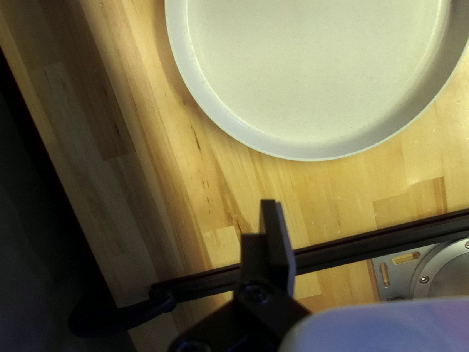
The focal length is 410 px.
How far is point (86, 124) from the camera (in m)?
0.387
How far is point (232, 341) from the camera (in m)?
0.097
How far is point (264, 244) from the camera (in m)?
0.128
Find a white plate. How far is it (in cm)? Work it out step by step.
Pixel: (314, 74)
Edge pixels: (184, 80), (447, 80)
Apparent size = 447 - 184 = 263 px
True size ~ 22.5 cm
Depth = focal length * true size / apparent size = 410 * 22.5 / 263 = 35.1 cm
